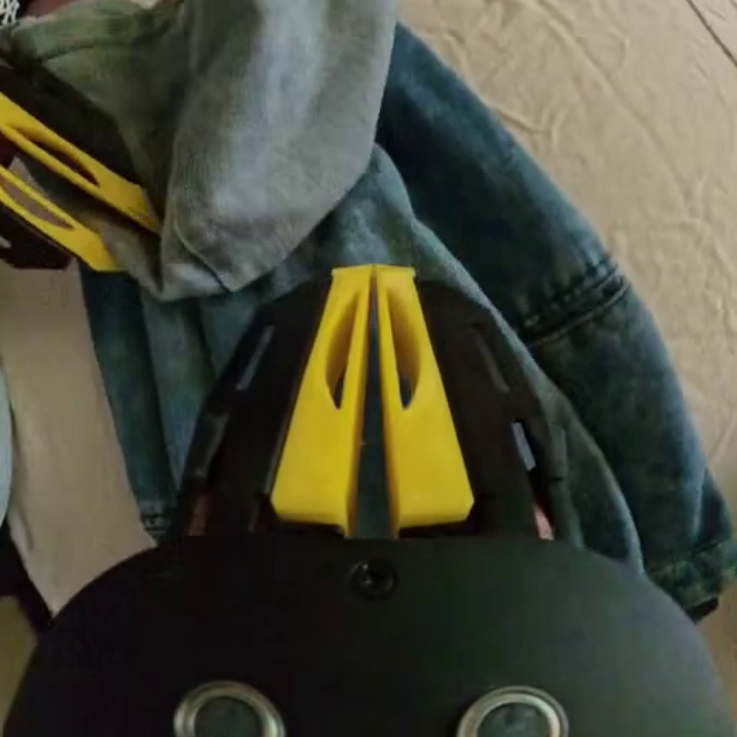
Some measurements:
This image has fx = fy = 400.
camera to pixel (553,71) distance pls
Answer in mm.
Close to 220 millimetres.
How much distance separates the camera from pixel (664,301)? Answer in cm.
It's roughly 22.4 centimetres from the lens.
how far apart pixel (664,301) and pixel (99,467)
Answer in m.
That's roughly 0.415 metres.
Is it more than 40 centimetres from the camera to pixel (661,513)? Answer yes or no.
No
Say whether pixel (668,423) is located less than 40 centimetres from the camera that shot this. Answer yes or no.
Yes
